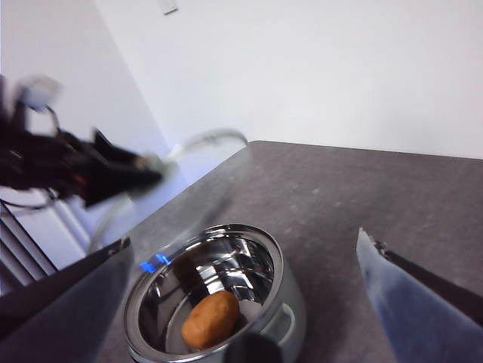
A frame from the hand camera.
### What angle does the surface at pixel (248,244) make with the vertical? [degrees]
16

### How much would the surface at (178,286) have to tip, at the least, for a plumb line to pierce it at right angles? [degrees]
84

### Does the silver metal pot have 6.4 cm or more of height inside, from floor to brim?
yes

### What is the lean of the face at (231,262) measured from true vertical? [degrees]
15

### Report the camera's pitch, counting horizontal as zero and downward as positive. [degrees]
28

